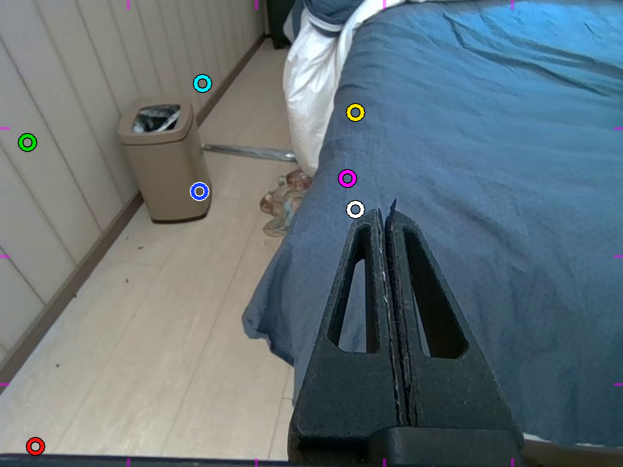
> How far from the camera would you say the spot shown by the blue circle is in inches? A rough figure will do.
Around 55 in
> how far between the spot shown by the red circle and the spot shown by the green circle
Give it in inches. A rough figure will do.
Around 27 in
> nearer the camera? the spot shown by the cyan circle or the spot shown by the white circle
The spot shown by the white circle
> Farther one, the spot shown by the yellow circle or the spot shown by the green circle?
The spot shown by the green circle
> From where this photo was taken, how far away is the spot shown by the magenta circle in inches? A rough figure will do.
Around 17 in
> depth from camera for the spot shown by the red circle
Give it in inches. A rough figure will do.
Around 37 in
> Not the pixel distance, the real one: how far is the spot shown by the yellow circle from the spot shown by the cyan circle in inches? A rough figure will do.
Around 60 in
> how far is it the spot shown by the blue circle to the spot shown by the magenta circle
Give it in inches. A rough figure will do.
Around 41 in
